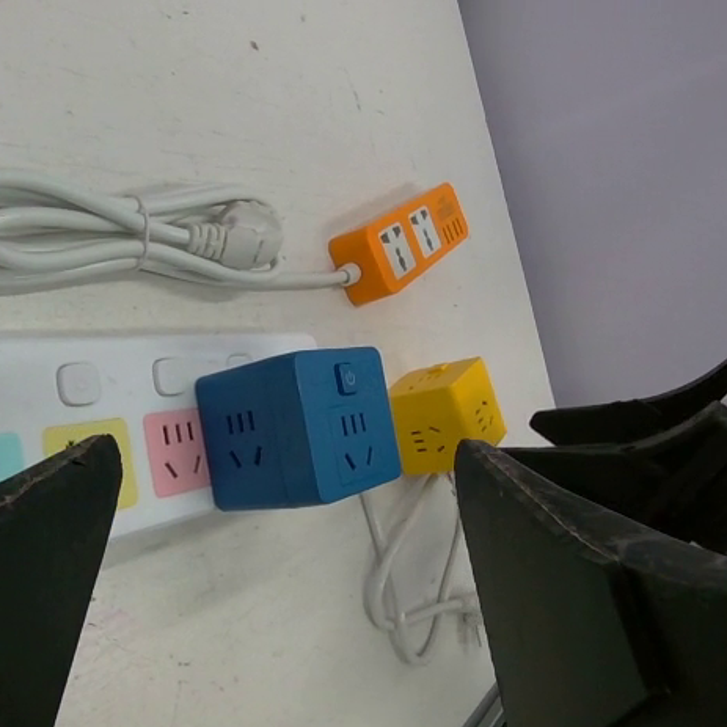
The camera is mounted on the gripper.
[request] Would advancing the gripper 2 cm along its pointing direction leave the fingertips short of the point level with the white power strip? Answer in JSON.
[reply] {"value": true}
[request] In this wrist-camera shot, is the white power strip to the right or the left of the blue cube plug? Answer in JSON.
[reply] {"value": "left"}
[request] Moving forward 10 cm, would the gripper's fingertips go farther than the blue cube plug? Answer in JSON.
[reply] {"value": true}
